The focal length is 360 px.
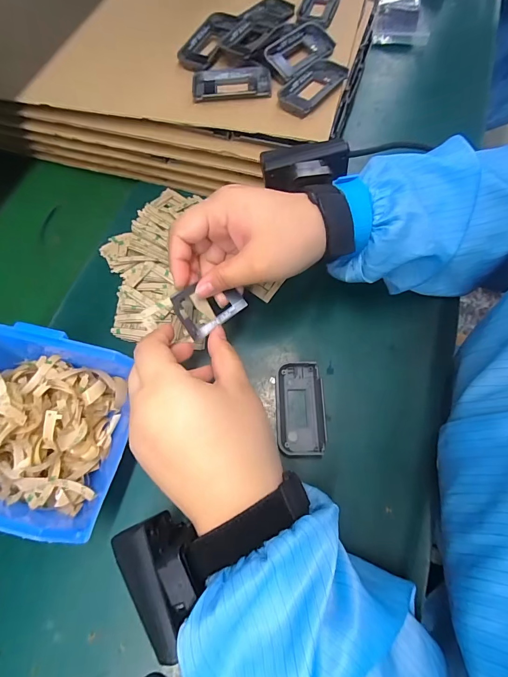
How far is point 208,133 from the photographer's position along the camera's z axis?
13.44 inches

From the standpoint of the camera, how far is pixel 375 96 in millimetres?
469

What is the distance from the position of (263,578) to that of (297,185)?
0.844 ft

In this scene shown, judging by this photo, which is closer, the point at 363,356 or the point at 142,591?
the point at 142,591

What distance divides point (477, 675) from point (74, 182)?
1.742 ft

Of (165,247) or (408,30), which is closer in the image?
(165,247)

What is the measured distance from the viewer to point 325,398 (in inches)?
11.95

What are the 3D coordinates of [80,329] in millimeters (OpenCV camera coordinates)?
(-169, -8, 348)

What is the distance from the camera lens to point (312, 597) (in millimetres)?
172

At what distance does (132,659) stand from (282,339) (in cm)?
25.2

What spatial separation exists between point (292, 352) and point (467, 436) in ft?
0.476

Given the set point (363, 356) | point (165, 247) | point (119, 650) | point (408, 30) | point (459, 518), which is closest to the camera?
point (459, 518)

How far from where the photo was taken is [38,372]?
0.282 metres

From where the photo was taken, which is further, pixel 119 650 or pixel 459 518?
pixel 119 650

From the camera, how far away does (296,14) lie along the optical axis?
386 millimetres

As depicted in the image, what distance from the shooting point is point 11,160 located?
43.8cm

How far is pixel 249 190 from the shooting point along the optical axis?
0.256 m

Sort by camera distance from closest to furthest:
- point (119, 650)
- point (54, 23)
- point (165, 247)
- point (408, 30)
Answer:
point (119, 650) → point (165, 247) → point (408, 30) → point (54, 23)

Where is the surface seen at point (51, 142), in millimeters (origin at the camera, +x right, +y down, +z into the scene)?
(-223, -217, 395)

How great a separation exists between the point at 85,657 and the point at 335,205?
348 mm

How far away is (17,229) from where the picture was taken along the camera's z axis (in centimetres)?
39.9

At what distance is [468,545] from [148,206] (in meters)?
0.387

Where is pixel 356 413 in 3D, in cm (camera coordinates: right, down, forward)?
(8.6, 6.3, 30.1)
